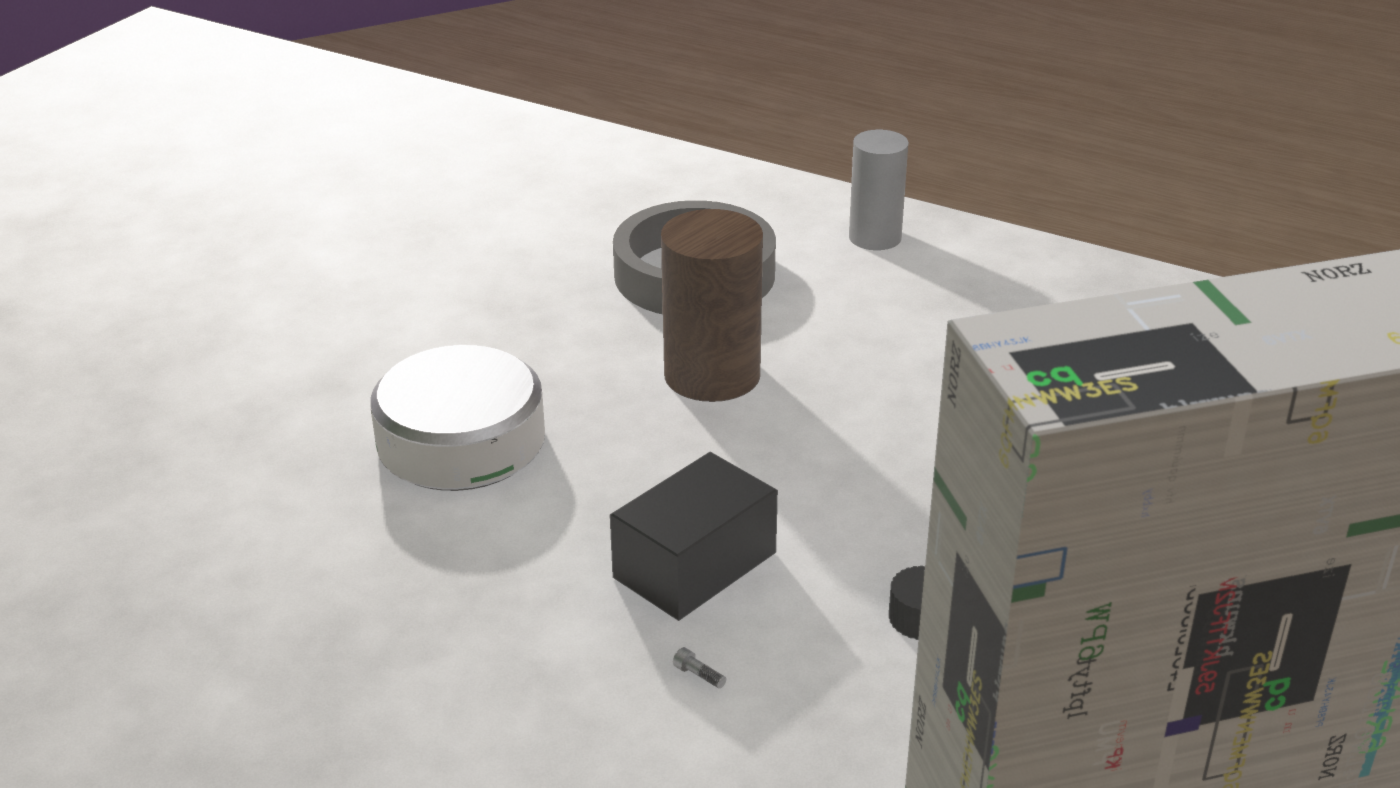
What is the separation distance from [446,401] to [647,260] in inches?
8.63

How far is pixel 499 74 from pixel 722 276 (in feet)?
7.846

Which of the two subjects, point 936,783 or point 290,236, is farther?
point 290,236

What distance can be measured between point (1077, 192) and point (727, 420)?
6.566 feet

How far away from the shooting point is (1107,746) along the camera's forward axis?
46.6 centimetres

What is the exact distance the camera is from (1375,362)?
1.369 ft

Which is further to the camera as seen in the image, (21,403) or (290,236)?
(290,236)

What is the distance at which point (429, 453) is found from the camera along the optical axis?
0.816 meters

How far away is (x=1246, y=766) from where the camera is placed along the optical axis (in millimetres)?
488

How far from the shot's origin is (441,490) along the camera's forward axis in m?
0.833

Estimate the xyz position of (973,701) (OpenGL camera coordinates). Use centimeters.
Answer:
(7.4, -8.3, -46.1)

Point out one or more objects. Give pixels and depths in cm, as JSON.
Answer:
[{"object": "bolt", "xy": [697, 667], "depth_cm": 72.1}, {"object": "box", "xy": [693, 534], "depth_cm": 74.4}]

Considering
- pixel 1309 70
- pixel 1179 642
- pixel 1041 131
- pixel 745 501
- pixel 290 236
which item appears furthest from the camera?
pixel 1309 70

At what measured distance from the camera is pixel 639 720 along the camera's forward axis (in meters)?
0.706

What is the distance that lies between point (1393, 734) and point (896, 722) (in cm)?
24.2

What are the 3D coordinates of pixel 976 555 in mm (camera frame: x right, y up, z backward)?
(72, -42, -441)

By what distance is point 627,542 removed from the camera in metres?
0.756

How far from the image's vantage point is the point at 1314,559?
0.445 meters
